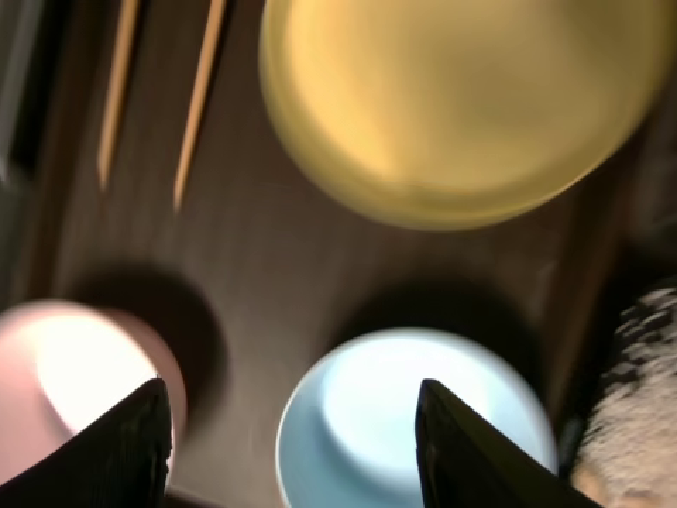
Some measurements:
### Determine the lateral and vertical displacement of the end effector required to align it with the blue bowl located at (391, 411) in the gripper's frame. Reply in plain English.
Shift 0.055 meters right and 0.110 meters down.

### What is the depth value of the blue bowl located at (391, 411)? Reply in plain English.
0.247 meters.

